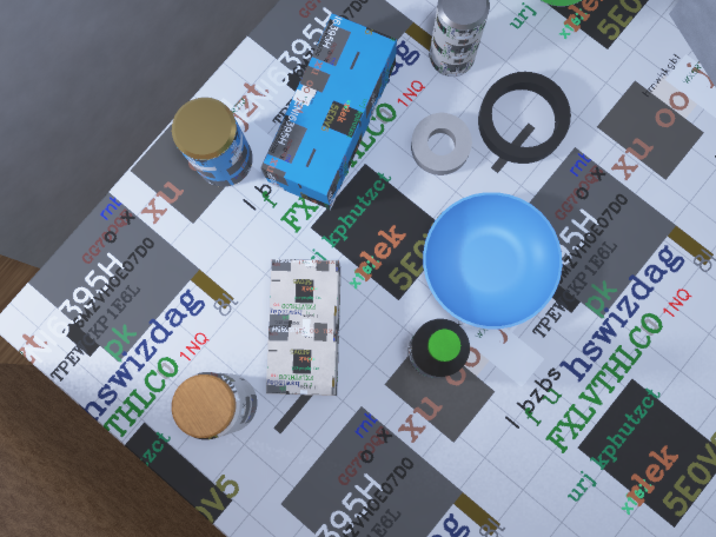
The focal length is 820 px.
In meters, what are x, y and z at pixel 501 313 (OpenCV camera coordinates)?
(0.158, 0.050, 0.904)

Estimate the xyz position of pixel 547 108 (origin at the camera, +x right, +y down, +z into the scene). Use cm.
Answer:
(21.9, -18.5, 95.1)

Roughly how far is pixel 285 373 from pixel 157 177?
0.283 meters

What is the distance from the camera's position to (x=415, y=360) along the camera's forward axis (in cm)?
81.4

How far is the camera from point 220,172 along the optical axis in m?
0.882

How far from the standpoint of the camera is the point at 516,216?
918 millimetres

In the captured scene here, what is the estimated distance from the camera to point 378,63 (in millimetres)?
888

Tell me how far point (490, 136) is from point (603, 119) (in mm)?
139

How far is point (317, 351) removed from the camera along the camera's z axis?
33.80 inches

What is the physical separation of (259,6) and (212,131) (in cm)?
83.2

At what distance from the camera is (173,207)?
94.4cm

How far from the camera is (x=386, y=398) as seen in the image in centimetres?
90.8

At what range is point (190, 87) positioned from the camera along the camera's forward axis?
156.6 cm

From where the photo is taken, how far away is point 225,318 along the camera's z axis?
924mm

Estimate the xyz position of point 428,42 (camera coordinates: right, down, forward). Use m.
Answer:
(0.082, -0.265, 0.966)

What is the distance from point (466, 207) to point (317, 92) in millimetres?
208
